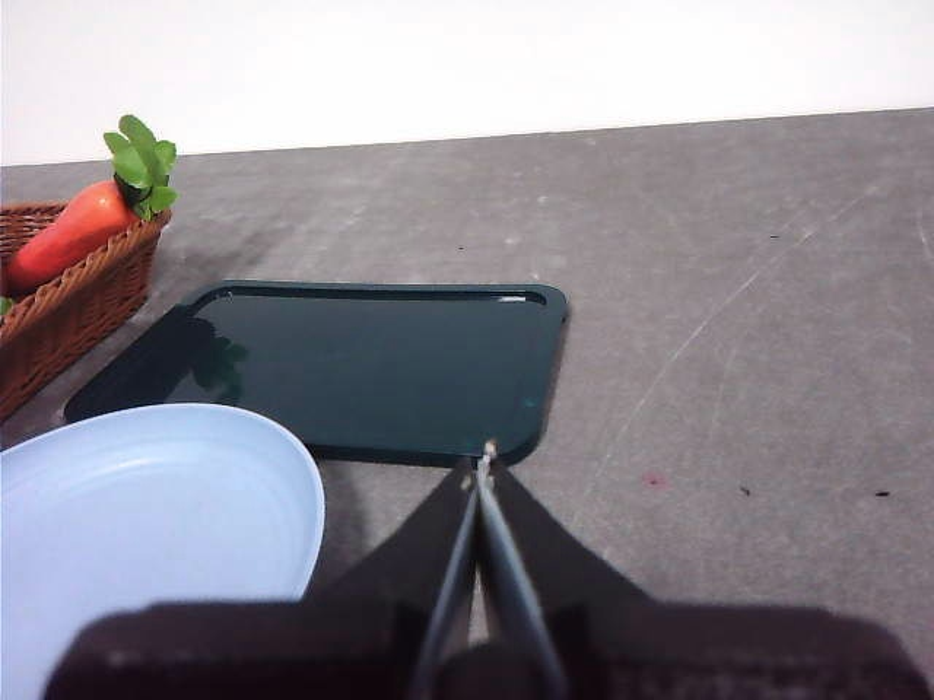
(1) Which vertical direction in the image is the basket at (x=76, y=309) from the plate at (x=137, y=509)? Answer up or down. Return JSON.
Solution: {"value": "up"}
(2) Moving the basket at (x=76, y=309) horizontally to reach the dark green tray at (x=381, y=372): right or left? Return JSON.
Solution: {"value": "right"}
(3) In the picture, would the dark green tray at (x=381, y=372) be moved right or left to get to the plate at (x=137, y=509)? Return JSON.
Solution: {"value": "left"}
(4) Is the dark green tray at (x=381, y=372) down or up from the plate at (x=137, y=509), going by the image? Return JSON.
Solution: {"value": "up"}
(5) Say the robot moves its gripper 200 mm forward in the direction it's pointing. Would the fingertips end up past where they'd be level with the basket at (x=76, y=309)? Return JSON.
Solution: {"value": false}
